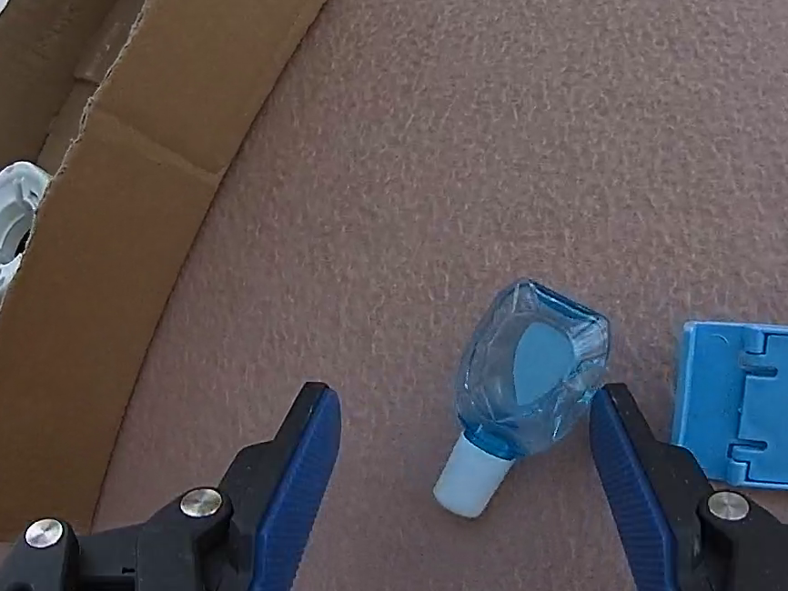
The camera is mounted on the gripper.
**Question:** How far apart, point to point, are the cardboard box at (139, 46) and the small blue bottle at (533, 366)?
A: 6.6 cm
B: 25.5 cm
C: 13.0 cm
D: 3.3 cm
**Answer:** C

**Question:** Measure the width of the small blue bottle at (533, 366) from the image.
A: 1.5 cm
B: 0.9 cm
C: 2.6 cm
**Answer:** C

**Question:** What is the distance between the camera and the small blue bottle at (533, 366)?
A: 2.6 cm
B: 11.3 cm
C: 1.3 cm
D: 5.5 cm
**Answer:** B

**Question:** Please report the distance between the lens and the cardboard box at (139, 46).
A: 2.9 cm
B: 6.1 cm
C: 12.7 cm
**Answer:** C

